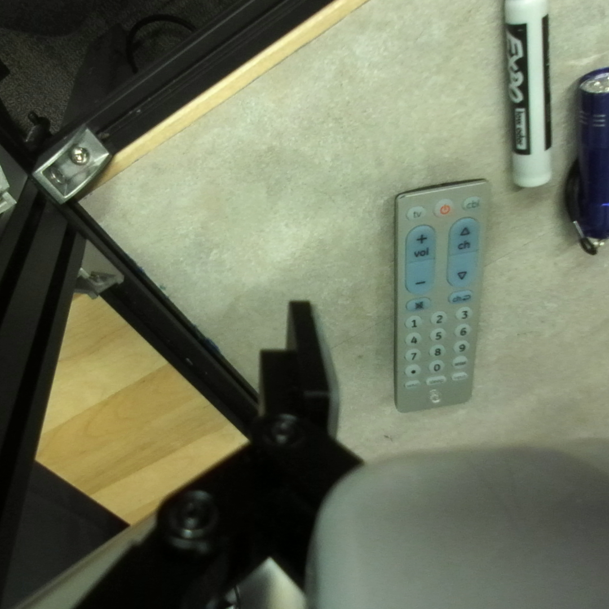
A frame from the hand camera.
From this photo, how wide is the grey remote near (440,300)? approximately 1.9 inches
